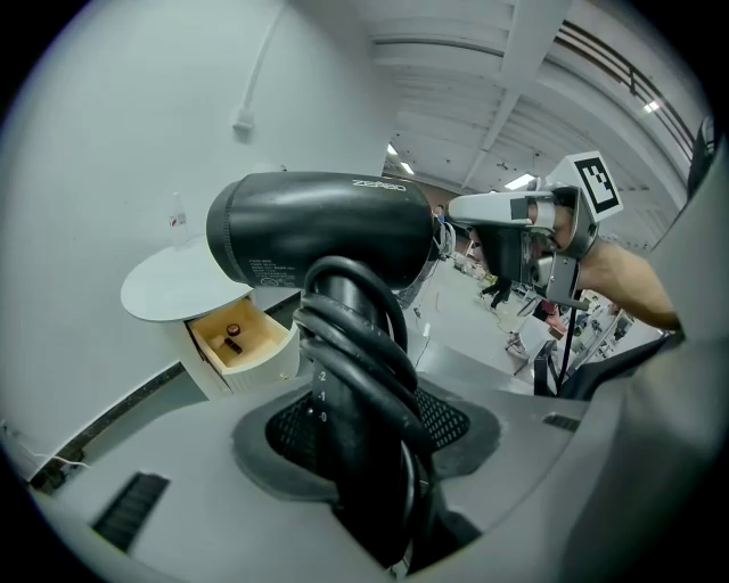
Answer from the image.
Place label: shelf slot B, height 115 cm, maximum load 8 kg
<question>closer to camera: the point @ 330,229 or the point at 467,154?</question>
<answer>The point @ 330,229.</answer>
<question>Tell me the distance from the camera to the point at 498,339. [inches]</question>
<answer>84.6 inches.</answer>
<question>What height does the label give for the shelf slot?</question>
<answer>115 cm</answer>
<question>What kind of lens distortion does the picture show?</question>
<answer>Fisheye distortion with dark corners</answer>
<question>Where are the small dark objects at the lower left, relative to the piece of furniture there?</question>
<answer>The small dark objects are in the open drawer.</answer>
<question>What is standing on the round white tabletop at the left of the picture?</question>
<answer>A clear plastic bottle</answer>
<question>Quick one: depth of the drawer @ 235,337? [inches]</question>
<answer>20.4 inches.</answer>
